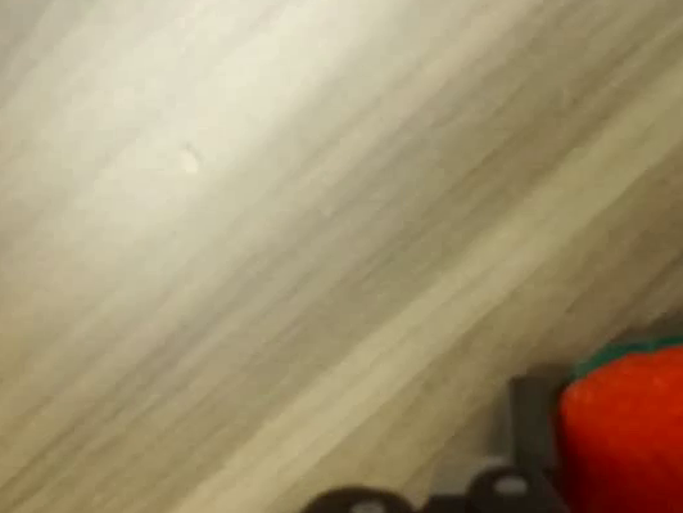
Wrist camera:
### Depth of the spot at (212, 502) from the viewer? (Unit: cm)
about 19.1cm

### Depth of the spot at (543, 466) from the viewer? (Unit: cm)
about 12.9cm

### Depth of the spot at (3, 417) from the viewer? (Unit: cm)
about 19.6cm

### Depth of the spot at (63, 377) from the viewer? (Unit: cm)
about 19.1cm

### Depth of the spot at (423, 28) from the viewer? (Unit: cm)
about 16.5cm

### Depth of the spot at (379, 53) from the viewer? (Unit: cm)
about 16.7cm

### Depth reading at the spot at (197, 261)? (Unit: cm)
about 18.1cm

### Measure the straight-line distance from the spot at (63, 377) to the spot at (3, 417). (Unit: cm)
about 1.5cm

